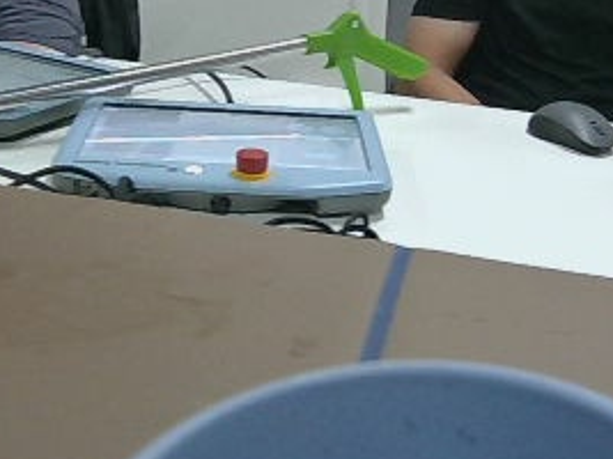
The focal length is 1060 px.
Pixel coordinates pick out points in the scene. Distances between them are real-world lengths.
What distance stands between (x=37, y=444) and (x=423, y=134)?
0.794 meters

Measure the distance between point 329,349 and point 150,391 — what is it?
3.53 inches

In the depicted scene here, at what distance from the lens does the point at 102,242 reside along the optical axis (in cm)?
59.6

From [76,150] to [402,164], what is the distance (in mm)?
325

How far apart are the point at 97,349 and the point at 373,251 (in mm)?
187

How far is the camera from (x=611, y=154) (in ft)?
3.750

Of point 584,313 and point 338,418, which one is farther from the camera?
point 584,313

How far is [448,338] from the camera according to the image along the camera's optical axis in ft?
1.735

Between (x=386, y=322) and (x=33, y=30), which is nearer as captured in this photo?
(x=386, y=322)

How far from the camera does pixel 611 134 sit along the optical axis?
3.777ft

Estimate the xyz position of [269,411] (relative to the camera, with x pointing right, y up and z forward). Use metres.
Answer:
(-0.006, -0.029, 0.173)

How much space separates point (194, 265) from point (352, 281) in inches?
3.38

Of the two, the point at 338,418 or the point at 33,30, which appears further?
the point at 33,30

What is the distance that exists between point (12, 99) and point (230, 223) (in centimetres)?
45.1

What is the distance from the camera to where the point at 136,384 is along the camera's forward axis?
0.467m

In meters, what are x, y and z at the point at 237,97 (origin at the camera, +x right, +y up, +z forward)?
(-0.076, 0.145, 1.159)

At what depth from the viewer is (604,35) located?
56.79 inches

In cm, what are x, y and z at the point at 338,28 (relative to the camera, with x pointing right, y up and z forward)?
(3.5, 21.9, 114.4)

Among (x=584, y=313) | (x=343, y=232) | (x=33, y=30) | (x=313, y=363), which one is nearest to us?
(x=313, y=363)

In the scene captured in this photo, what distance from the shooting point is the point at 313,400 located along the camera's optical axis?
0.176 meters

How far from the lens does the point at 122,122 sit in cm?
102.0

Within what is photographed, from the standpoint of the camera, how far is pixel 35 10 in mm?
1492

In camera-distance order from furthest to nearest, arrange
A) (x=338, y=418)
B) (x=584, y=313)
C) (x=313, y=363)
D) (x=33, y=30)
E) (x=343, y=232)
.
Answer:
(x=33, y=30) → (x=343, y=232) → (x=584, y=313) → (x=313, y=363) → (x=338, y=418)
